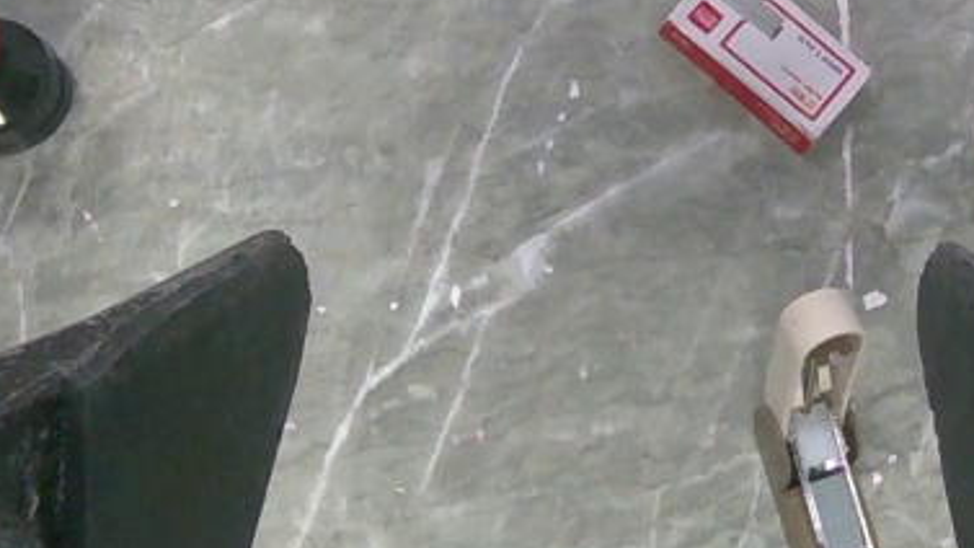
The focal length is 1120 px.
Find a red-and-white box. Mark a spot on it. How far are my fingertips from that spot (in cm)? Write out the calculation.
Where the fingertips would meet: pixel (607, 262), depth: about 14.9 cm
Red-and-white box: pixel (742, 32), depth: about 39.6 cm
Forward = object depth - fingertip depth = 39.6 - 14.9 = 24.7 cm
Right of the fingertips: about 3.8 cm
Down from the fingertips: about -5.2 cm
Straight-line distance = sqrt(forward^2 + right^2 + down^2) = sqrt(24.7^2 + 3.8^2 + (-5.2)^2) = 25.5 cm
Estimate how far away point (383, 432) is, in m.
0.35
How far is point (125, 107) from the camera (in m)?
0.37
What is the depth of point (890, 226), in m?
0.40
